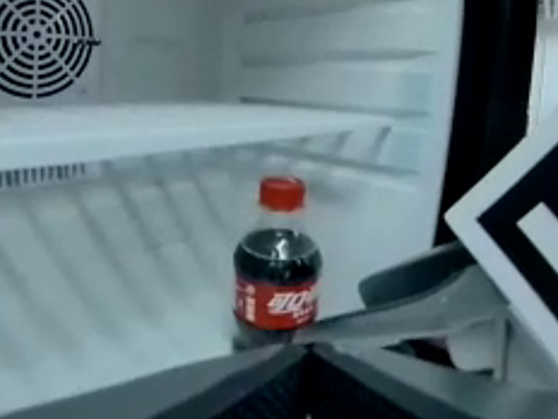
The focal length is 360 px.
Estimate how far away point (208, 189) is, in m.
0.339
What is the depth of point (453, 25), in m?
0.213
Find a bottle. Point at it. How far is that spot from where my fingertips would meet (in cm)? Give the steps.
Where the fingertips would meet: pixel (323, 336), depth ≈ 11.0 cm
Bottle: pixel (277, 280), depth ≈ 22.2 cm
Ahead = object depth - fingertip depth = 22.2 - 11.0 = 11.2 cm
Right of the fingertips ≈ -2.1 cm
Down from the fingertips ≈ 1.6 cm
Total distance = sqrt(ahead^2 + right^2 + down^2) = sqrt(11.2^2 + (-2.1)^2 + 1.6^2) = 11.5 cm
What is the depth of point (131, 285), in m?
0.289
